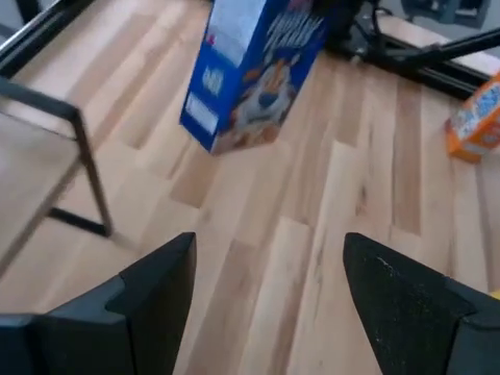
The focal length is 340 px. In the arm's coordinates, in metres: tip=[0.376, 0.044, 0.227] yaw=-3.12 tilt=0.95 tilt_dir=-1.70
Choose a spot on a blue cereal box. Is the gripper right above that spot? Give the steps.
Blue cereal box: at (264, 38)
Where the gripper would land: (205, 354)
Gap right in the image ≈ 0.004 m
Gap up in the image ≈ 0.134 m
Image right, in the arm's axes = (cos(yaw), sin(yaw)) = (cos(-3.12), sin(-3.12)) = (-1.000, -0.022)
Image up, in the arm's axes = (-sin(yaw), cos(yaw)) = (0.022, -1.000)
Move = gap right · image right + gap up · image up = 0.004 · (-1.000, -0.022) + 0.134 · (0.022, -1.000) = (-0.001, -0.134) m
Target = tip + move = (0.376, 0.044) + (-0.001, -0.134) = (0.375, -0.090) m
Length of the move = √((-0.001)² + (-0.134)²) = 0.134 m
Lined up (within 0.02 m)? 0.134 ≥ 0.02, so no
